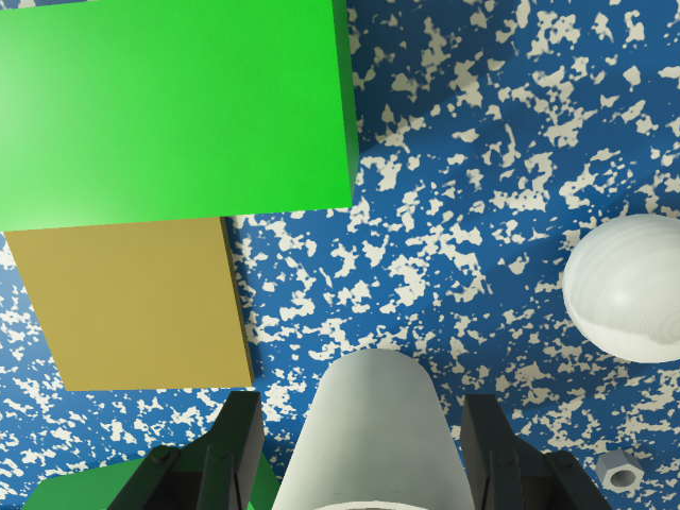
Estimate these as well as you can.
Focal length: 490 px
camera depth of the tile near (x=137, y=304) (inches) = 9.1
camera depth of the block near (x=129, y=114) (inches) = 5.4
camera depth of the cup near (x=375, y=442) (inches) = 6.9
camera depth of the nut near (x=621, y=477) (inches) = 10.3
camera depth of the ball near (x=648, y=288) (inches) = 6.3
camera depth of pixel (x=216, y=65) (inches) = 5.1
